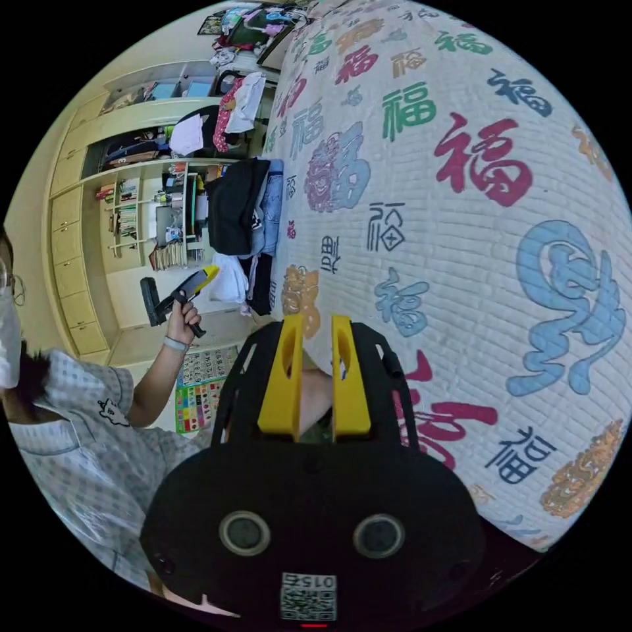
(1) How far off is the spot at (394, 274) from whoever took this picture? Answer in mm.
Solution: 193 mm
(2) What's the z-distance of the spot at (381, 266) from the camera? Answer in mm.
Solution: 206 mm
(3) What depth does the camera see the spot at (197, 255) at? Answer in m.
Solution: 1.646 m
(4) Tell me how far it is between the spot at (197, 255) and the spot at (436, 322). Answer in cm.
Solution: 213.2 cm
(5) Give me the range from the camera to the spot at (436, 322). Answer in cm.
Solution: 16.0 cm
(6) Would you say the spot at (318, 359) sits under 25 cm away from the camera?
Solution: Nope
